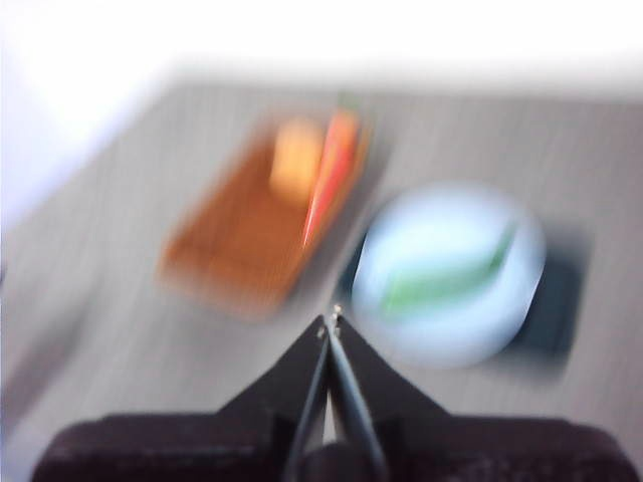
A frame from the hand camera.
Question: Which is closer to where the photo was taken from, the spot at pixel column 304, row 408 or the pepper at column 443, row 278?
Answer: spot at pixel column 304, row 408

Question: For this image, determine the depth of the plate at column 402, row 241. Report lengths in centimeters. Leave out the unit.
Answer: 57

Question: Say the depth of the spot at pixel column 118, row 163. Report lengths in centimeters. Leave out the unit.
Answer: 85

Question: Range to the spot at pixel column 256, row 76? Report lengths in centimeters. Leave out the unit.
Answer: 93

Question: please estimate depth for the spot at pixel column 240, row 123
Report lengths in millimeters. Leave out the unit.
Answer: 839

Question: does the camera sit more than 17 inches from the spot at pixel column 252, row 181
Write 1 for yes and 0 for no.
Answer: 1

